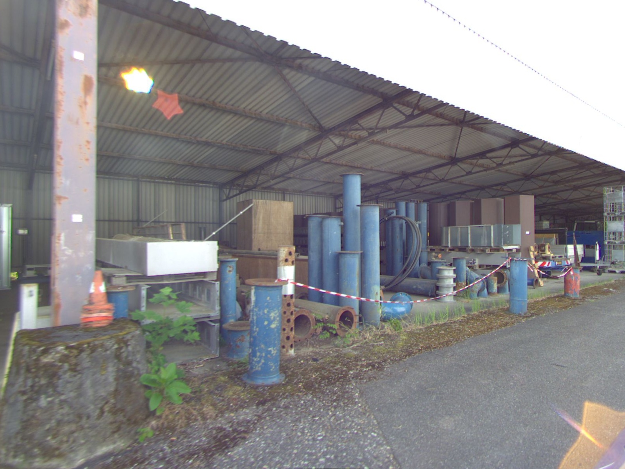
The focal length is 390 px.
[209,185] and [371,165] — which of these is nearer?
[371,165]

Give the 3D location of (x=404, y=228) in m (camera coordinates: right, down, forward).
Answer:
(2.82, -0.17, 11.75)

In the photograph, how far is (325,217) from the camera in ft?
21.4

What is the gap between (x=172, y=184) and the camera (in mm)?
18328

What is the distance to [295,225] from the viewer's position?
69.4 ft

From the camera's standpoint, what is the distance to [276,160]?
1539cm

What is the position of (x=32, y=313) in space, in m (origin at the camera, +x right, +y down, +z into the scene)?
(-5.46, 1.48, 7.83)

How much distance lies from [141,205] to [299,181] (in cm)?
767

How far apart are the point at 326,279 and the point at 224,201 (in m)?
14.3

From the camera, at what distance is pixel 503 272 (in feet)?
32.4

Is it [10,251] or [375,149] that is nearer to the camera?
[10,251]

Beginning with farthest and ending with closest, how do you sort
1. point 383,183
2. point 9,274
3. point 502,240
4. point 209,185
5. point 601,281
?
point 383,183 > point 209,185 > point 9,274 > point 601,281 > point 502,240

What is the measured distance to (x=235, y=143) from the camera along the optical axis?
13964 millimetres

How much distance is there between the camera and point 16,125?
11528 mm

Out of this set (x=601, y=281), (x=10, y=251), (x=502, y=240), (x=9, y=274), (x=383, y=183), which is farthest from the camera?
(x=383, y=183)

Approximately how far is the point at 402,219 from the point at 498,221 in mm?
3465

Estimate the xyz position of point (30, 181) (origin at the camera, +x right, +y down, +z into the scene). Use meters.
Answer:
(-10.50, -1.89, 14.93)

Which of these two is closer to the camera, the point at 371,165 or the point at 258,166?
the point at 258,166

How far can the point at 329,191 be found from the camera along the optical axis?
23.7m

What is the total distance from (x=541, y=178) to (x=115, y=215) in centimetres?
2399

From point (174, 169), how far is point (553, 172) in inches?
773

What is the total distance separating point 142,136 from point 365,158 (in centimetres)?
885

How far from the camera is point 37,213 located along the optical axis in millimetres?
15266
